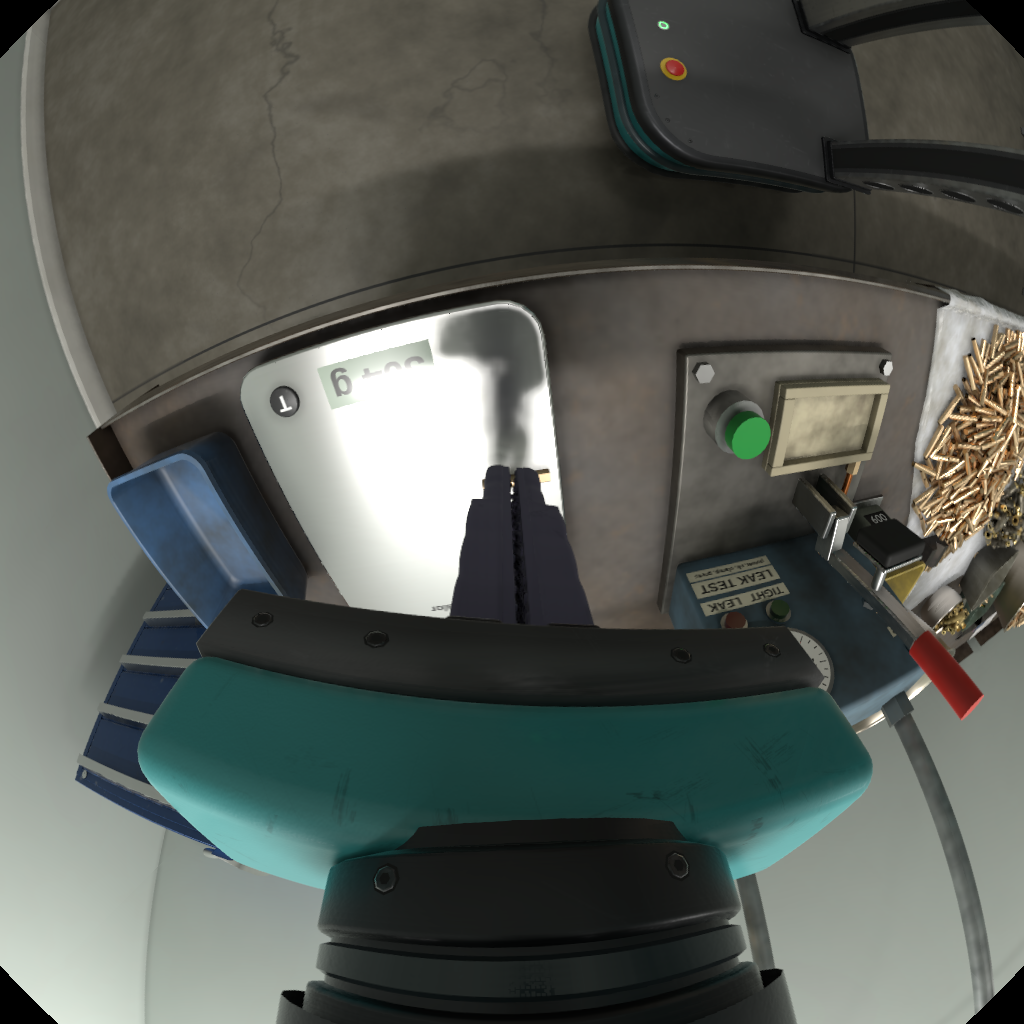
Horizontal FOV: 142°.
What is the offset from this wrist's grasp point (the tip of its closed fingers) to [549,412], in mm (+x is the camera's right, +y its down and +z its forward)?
(20, -40, 2)

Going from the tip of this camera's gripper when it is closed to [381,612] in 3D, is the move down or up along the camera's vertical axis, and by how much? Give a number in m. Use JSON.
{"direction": "down", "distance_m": 0.032}

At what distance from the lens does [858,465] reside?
23.0 cm

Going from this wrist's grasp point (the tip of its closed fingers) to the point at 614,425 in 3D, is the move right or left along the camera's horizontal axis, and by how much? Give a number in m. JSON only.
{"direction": "right", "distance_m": 0.062}

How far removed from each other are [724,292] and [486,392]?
146 millimetres

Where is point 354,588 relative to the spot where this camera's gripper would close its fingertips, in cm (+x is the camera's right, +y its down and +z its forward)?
(-11.3, 6.7, 7.3)

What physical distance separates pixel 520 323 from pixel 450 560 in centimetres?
15.6

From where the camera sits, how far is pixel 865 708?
0.18 m

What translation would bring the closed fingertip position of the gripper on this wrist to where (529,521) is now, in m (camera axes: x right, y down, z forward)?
(0.007, 0.015, -0.060)

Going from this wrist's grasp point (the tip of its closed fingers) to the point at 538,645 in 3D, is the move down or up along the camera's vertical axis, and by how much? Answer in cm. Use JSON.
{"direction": "down", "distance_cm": 3.7}

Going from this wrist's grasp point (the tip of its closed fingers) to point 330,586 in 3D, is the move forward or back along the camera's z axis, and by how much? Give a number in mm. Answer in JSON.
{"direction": "forward", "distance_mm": 97}

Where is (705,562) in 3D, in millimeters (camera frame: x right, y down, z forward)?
(144, 38, 282)

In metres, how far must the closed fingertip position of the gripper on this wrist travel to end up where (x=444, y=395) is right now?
0.06

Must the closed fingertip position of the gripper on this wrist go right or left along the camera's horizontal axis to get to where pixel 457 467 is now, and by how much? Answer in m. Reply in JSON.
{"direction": "left", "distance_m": 0.029}

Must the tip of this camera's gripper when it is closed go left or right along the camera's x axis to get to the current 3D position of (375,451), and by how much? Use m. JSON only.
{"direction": "left", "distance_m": 0.074}

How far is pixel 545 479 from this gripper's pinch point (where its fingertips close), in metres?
0.03

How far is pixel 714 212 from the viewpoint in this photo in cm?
71.8

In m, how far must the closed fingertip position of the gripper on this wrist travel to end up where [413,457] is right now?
0.06

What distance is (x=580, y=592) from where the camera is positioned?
0.360 feet

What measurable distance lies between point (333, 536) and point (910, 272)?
5.587ft
